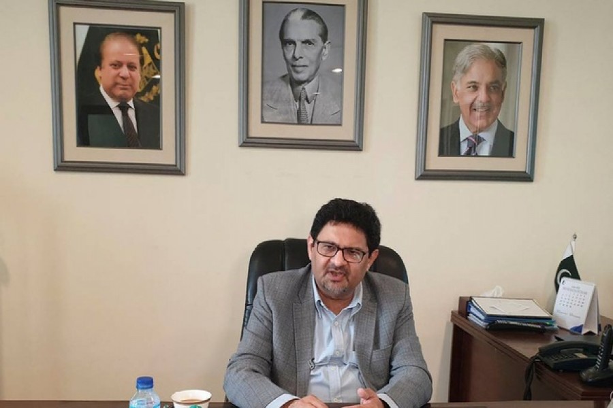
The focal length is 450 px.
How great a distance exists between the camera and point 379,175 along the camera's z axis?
2125 millimetres

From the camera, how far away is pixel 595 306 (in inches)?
71.8

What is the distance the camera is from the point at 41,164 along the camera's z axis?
2.00 metres

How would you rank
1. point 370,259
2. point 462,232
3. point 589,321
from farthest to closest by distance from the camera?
point 462,232 → point 589,321 → point 370,259

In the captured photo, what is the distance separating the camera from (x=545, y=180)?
2.19 meters

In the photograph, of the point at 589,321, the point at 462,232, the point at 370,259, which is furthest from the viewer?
the point at 462,232

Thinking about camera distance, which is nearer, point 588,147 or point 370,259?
point 370,259

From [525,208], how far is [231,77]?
155 cm

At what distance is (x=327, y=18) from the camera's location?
203 cm

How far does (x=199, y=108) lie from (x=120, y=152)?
403 mm

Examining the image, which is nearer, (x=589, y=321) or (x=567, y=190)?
(x=589, y=321)

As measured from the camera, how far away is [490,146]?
7.04 feet

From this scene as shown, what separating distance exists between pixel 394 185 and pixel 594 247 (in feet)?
3.53

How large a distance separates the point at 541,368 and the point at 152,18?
2.06 metres

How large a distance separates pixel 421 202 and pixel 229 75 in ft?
3.55

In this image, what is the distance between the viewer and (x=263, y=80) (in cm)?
203

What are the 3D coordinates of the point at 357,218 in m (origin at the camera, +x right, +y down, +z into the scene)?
(0.16, 0.05, 1.40)

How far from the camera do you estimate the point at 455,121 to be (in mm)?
2123

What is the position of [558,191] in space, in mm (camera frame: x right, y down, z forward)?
(1247, -62, 2205)

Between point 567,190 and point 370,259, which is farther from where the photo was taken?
point 567,190

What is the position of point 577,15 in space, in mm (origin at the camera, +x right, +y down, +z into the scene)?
(1298, -904, 2135)

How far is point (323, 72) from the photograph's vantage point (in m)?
2.05

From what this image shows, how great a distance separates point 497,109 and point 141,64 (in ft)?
5.47
